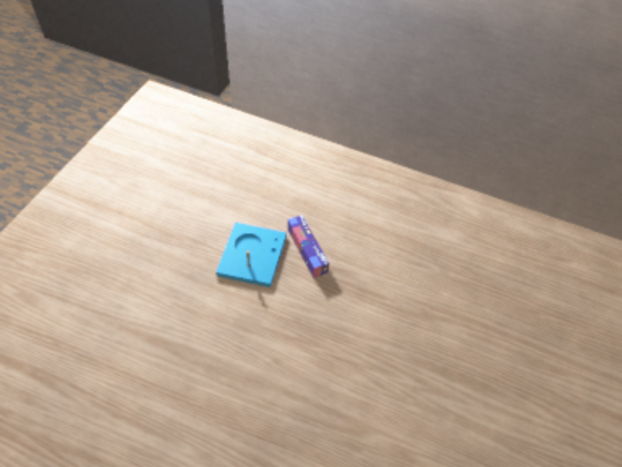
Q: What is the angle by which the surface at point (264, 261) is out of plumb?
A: 89 degrees
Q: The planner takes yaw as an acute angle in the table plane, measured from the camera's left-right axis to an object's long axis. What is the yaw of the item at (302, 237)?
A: 65 degrees
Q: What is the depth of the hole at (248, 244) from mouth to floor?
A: 0.5 cm
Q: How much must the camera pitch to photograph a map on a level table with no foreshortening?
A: 36 degrees
